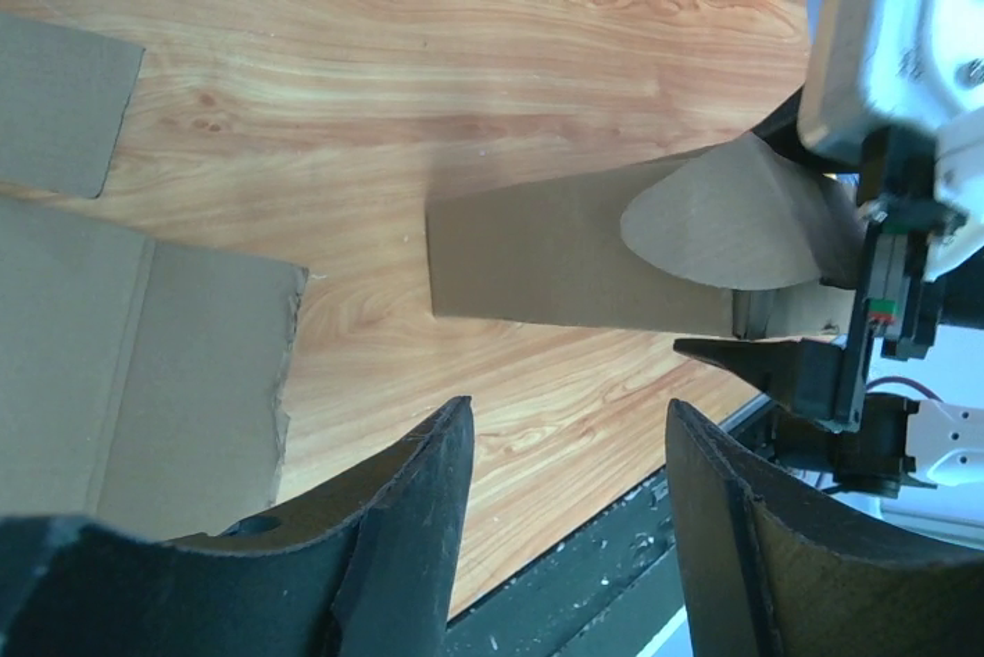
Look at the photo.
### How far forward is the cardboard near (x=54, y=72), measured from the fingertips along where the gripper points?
0.107 m.

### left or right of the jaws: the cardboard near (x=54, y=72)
Left.

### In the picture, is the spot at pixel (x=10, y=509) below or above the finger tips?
Below.

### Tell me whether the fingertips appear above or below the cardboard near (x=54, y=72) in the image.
Below.

